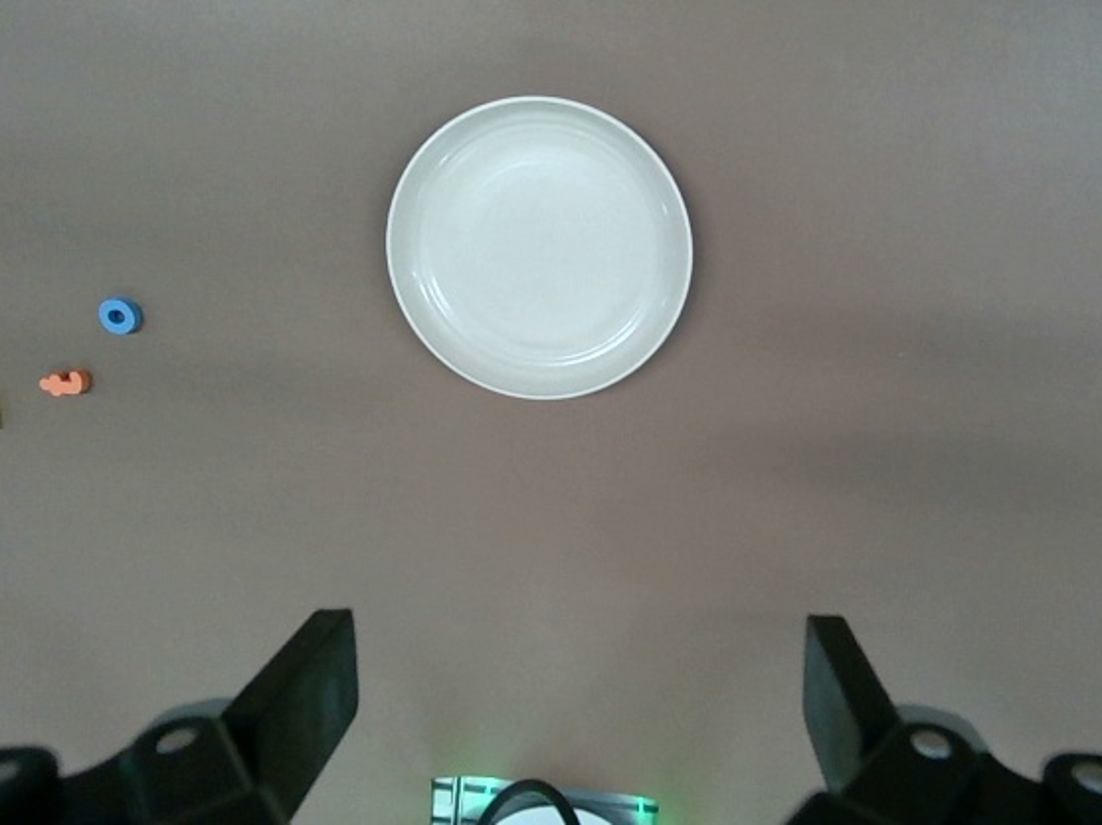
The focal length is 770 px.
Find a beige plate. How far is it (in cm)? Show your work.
Location: (539, 248)
Opposite edges: (386, 249), (693, 249)
Apparent span = 693 - 386 = 307 px
Real span ≈ 20.0 cm
Distance = focal length · real span / apparent span = 770 · 20.0 / 307 = 50.2 cm
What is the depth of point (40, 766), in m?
0.12
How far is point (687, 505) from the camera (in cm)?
57.7
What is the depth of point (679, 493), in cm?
57.3
